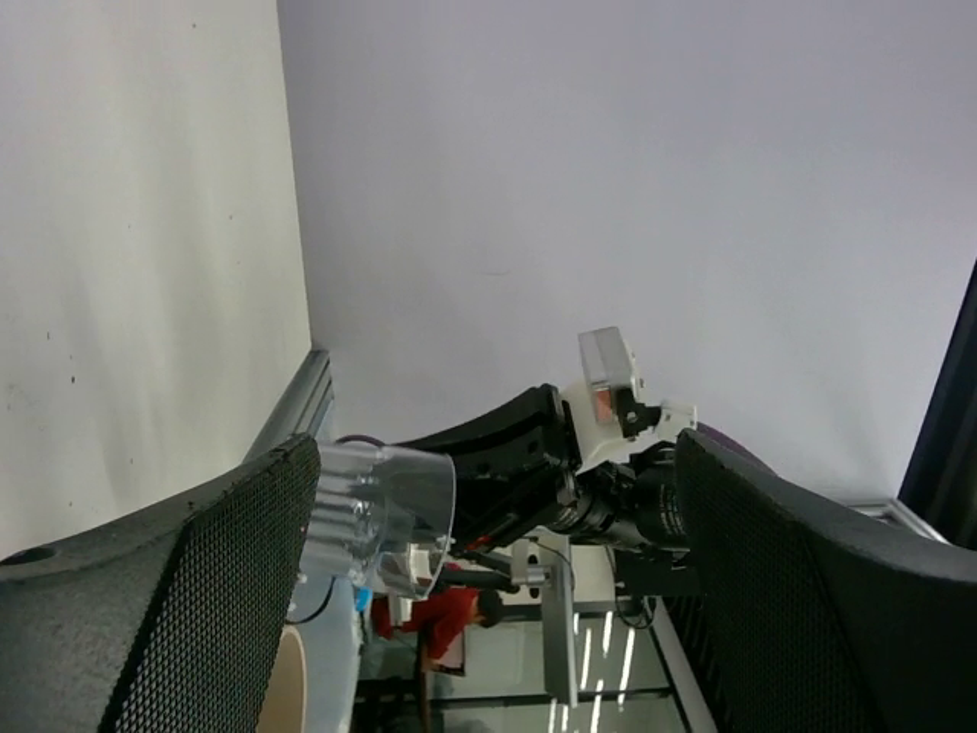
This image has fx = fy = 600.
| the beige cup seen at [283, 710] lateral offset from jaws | 9.9 cm left. |
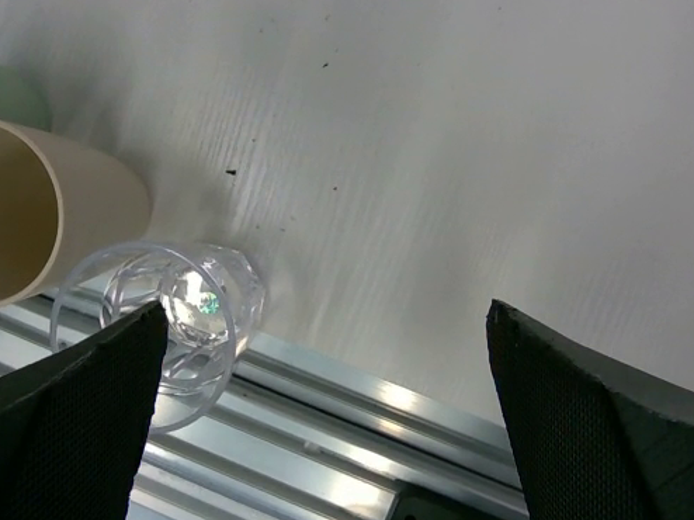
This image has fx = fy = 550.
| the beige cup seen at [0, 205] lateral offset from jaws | 16.1 cm left. |
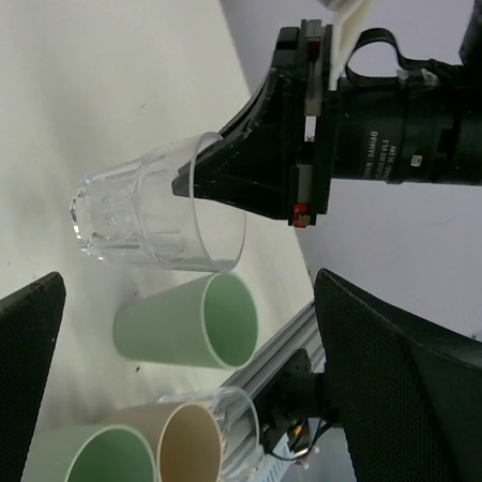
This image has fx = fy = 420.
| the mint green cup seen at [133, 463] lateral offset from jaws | 3.9 cm left. |
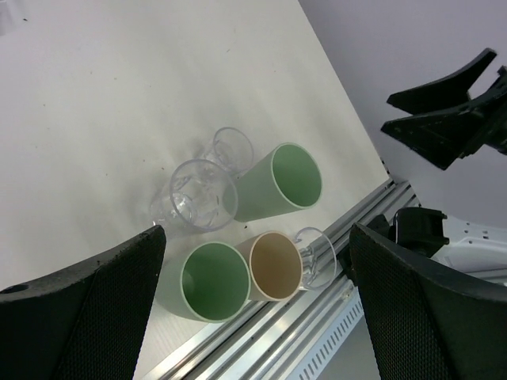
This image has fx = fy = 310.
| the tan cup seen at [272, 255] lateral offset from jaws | 2.0 cm right. |
